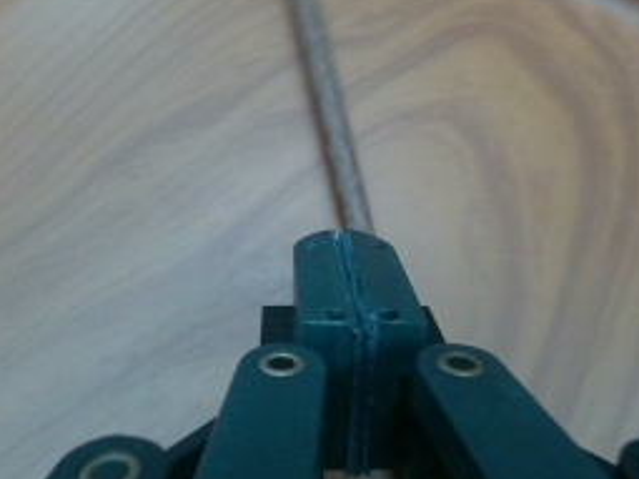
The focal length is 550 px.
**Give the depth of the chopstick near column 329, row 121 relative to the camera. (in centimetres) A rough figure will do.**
13 centimetres

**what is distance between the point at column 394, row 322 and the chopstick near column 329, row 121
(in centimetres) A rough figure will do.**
7 centimetres

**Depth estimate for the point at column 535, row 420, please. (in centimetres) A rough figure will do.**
6 centimetres

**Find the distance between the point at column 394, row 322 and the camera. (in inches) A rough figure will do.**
3 inches

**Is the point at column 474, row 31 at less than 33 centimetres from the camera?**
yes

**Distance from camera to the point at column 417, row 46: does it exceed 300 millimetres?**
no

